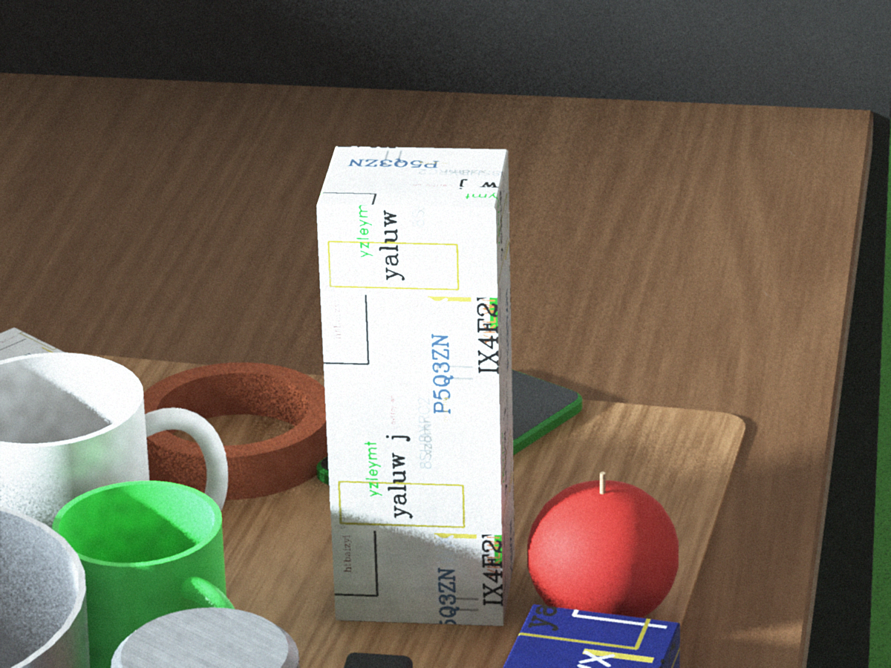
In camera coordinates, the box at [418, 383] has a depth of 1.48 m.
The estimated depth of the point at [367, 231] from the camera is 1.45 m.
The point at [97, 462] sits 1.49 m from the camera.
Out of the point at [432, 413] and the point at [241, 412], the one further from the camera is the point at [241, 412].
